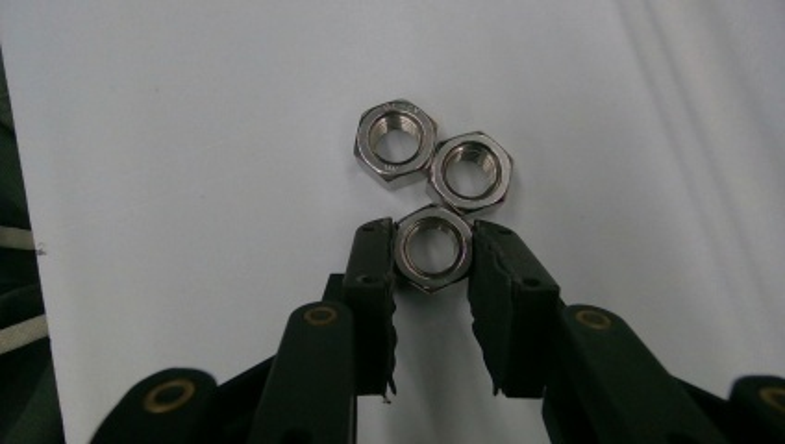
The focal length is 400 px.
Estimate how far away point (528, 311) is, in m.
0.066
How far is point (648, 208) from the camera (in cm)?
11.3
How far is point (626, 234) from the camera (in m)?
0.112
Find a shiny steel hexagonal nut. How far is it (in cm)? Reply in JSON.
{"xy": [432, 217], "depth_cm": 8.7}
